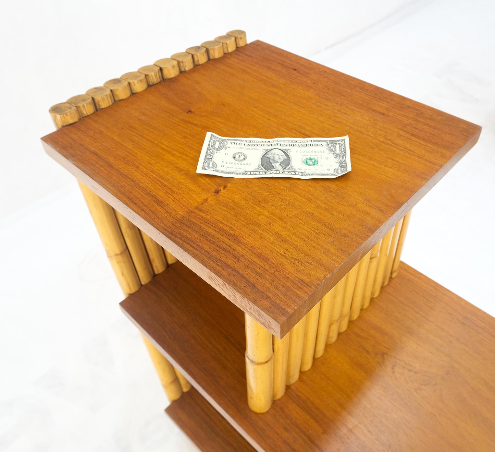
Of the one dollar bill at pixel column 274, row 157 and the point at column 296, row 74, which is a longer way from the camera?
The point at column 296, row 74, I'd say.

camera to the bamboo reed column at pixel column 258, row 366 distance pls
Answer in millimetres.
I'd estimate 693mm.

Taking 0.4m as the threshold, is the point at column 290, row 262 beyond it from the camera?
yes

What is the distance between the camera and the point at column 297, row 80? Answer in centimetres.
I'd say 86.2cm.

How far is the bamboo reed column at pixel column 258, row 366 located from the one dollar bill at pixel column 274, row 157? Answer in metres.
0.216m or so.

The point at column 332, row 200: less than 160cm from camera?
yes

